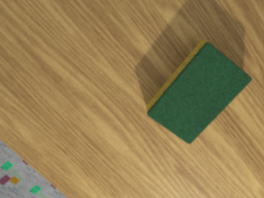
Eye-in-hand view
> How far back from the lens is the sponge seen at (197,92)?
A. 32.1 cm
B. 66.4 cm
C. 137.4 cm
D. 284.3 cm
A.
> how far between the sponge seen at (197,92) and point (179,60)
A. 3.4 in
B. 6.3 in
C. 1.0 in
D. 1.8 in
D.
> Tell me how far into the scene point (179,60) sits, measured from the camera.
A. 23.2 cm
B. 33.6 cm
B.
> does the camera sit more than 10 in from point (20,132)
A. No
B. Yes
B.
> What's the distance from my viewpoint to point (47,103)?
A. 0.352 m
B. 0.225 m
A.
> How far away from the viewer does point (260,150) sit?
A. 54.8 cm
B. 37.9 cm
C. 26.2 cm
B.
